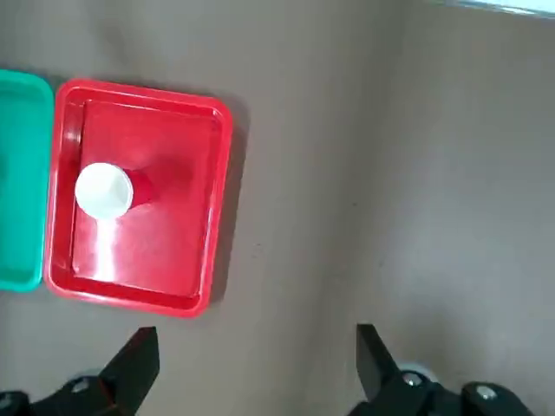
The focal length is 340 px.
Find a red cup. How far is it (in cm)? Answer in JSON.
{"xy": [107, 191], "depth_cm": 42.0}
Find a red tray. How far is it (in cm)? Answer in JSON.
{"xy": [174, 261], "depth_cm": 53.9}
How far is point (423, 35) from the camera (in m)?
0.48
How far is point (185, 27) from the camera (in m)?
0.49
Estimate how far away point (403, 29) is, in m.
0.48
